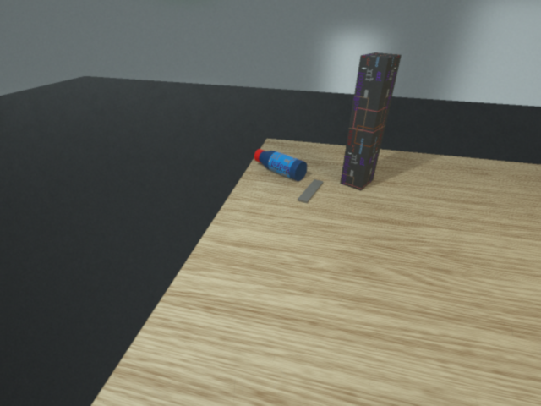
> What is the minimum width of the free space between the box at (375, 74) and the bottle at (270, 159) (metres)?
About 0.07 m
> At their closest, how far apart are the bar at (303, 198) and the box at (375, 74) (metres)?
About 0.03 m
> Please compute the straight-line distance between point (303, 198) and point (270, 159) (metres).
About 0.13 m
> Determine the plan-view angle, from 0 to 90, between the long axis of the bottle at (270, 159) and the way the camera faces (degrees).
About 49°
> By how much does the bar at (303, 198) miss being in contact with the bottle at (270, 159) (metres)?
About 0.02 m
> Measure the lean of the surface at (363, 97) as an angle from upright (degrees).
About 0°
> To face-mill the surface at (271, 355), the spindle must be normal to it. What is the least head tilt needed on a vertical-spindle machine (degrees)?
About 0°
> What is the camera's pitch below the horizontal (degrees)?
About 32°
